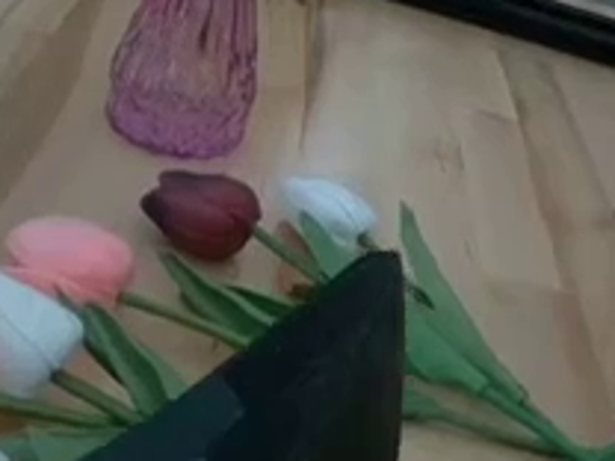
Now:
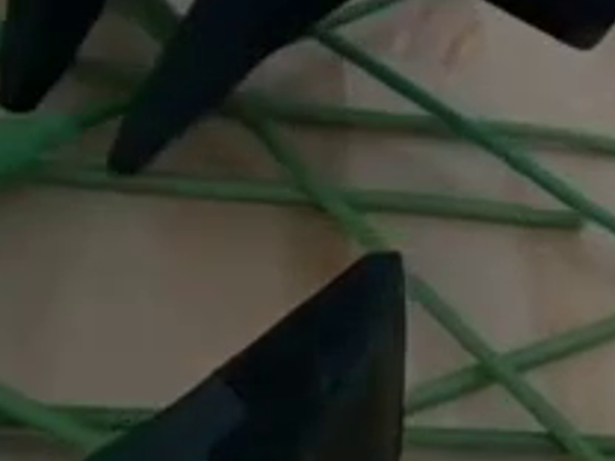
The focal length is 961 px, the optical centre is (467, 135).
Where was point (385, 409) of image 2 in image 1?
on the gripper
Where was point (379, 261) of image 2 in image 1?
on the gripper
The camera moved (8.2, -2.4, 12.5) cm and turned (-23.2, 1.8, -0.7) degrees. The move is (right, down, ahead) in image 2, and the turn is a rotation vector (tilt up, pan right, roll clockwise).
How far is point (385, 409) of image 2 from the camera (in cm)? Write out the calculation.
In image 1: it moves with the camera, so can't triangulate
Estimated depth ≈ 9.0 cm
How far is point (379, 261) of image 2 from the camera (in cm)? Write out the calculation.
In image 1: it moves with the camera, so can't triangulate
Estimated depth ≈ 10.3 cm
